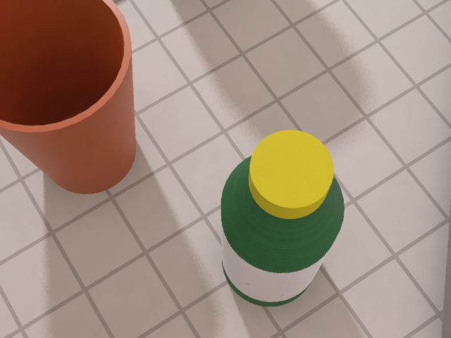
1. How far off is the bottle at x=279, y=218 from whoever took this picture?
around 252mm
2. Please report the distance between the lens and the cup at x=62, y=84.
around 370mm
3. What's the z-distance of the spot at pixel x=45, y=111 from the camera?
around 378mm
